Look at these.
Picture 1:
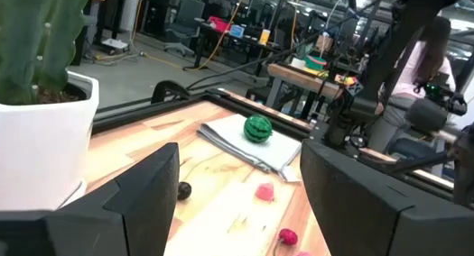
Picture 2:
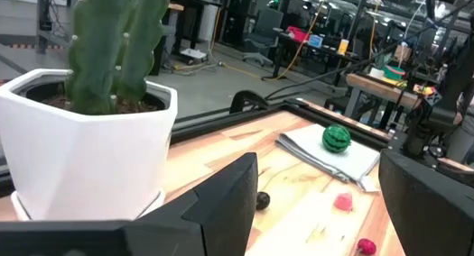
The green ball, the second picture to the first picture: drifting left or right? left
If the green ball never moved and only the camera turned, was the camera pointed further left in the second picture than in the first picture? yes
